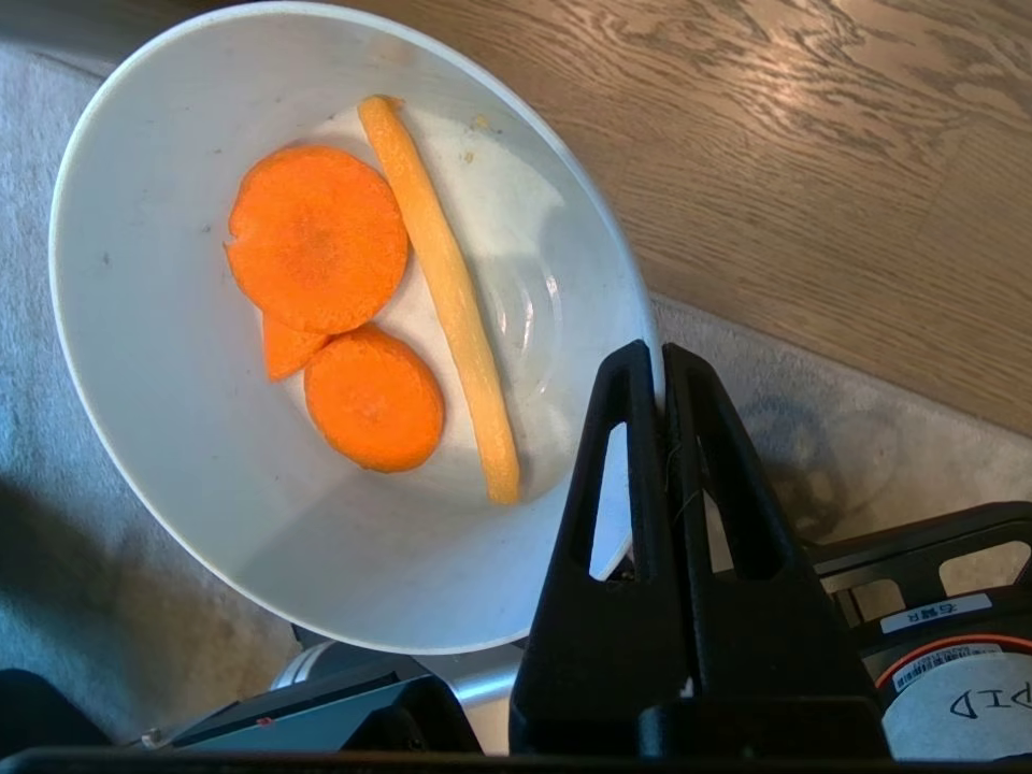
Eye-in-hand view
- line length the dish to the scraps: 0.056 meters
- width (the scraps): 0.040 meters
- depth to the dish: 0.151 meters
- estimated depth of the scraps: 0.155 meters
